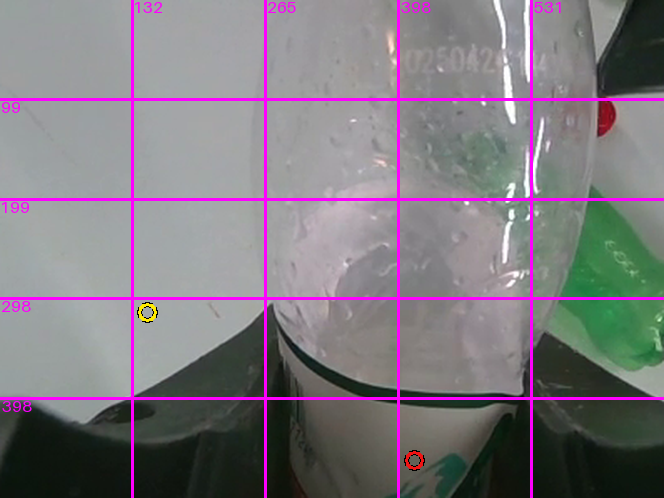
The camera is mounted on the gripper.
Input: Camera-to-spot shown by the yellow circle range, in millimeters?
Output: 337 mm
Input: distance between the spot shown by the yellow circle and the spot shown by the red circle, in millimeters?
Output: 273 mm
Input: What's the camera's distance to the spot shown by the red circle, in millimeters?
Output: 83 mm
